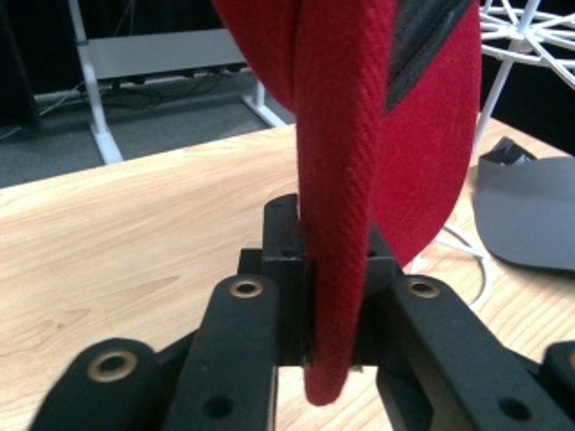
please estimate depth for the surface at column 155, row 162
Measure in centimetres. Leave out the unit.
45.3
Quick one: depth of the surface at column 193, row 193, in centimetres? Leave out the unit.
41.4
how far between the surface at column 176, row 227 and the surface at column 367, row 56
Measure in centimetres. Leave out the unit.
33.3
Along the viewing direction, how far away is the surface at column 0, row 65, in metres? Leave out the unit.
1.239
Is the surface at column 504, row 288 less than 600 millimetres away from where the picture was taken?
yes
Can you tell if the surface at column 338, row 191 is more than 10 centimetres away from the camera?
no
